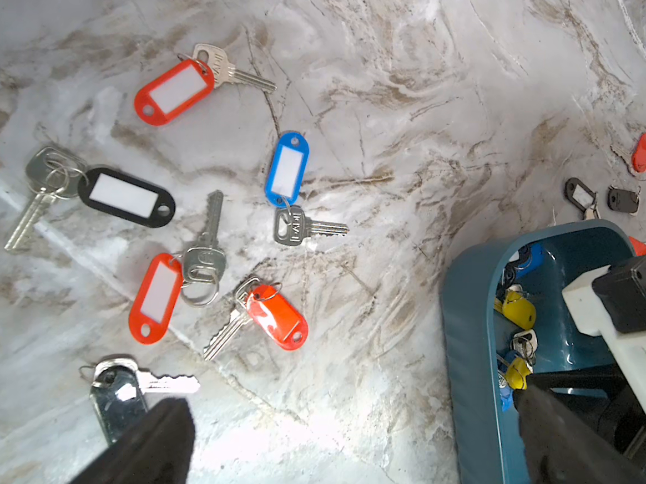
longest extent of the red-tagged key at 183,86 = 0.048 metres.
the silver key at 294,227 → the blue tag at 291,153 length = 0.046 metres.
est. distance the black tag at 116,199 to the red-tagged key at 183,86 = 0.071 metres.
